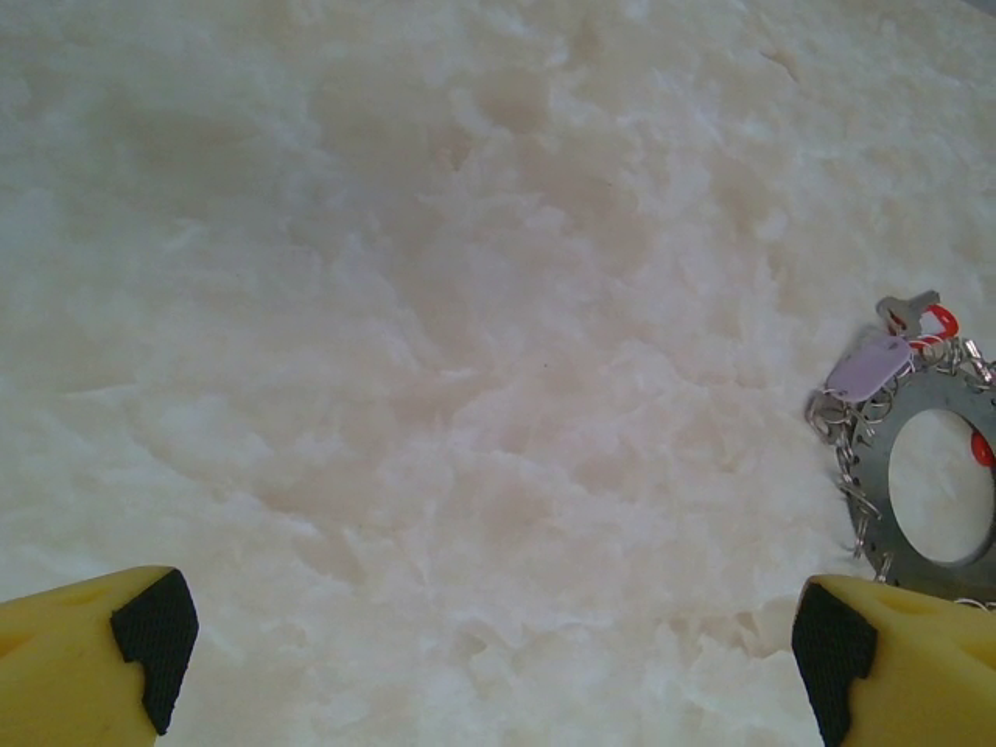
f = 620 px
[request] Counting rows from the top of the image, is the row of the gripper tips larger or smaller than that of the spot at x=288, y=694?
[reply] The row number is smaller for the gripper tips.
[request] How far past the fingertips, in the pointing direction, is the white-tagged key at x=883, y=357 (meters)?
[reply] Approx. 0.232 m.
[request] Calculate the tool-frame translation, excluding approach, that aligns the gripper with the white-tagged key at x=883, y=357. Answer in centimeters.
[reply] It's 21.1 cm right and 6.1 cm down.
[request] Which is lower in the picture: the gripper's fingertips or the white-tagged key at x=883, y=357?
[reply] The gripper's fingertips are lower in the picture.
